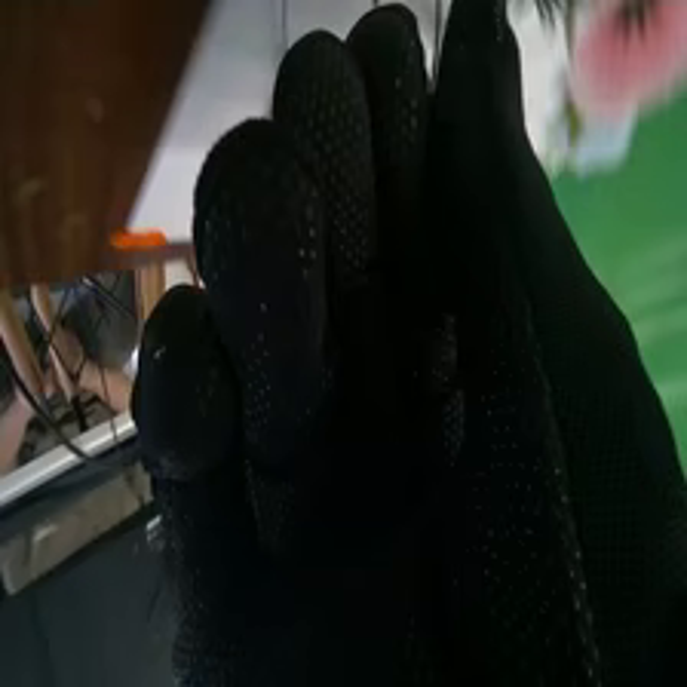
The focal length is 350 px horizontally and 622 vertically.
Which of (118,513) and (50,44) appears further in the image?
(118,513)

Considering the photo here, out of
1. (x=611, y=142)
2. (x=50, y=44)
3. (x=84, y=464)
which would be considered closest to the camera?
(x=50, y=44)

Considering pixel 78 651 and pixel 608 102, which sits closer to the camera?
pixel 608 102

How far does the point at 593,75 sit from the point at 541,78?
0.056m

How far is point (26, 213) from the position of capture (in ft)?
0.351

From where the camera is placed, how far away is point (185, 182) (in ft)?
0.433

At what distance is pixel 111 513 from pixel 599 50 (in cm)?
76.1

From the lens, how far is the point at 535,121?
25.4 cm

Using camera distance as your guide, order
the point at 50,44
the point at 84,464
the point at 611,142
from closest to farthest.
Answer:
the point at 50,44, the point at 611,142, the point at 84,464

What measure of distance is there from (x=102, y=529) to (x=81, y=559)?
40 mm

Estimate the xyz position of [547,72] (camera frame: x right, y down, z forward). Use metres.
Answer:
(0.116, -0.088, 0.199)

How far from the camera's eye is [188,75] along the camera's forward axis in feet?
0.307

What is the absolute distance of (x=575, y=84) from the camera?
15.6 cm

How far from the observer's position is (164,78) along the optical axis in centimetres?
9.1

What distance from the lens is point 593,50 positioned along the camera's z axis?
15.0 cm

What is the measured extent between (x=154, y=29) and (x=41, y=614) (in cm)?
73.3

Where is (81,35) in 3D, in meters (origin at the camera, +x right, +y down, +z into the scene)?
(-0.057, -0.037, 0.074)

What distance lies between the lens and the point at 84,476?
22.54 inches

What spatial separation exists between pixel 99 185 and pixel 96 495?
0.655m

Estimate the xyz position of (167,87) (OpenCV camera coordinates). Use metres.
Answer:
(-0.049, -0.039, 0.094)

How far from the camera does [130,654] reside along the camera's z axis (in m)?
0.599

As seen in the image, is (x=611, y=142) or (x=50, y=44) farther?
(x=611, y=142)

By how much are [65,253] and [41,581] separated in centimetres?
64.9
